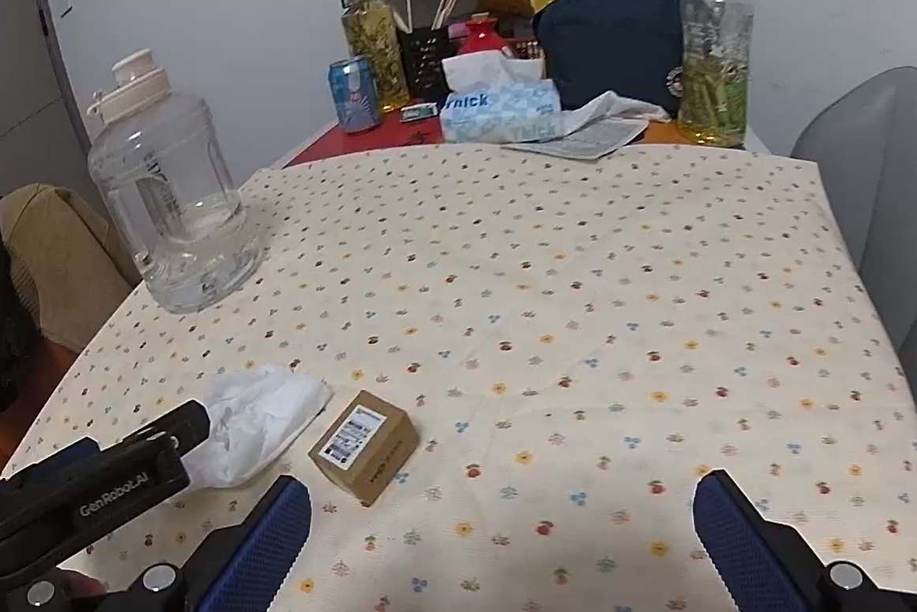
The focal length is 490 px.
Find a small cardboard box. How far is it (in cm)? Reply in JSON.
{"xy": [364, 443], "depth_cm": 22.1}
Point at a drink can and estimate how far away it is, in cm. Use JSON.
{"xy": [354, 93], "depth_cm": 62.3}
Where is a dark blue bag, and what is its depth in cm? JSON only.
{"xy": [610, 32], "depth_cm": 51.8}
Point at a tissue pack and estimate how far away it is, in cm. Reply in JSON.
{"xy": [500, 109], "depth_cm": 51.1}
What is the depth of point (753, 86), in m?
0.793
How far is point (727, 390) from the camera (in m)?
0.252
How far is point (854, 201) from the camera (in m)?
0.483
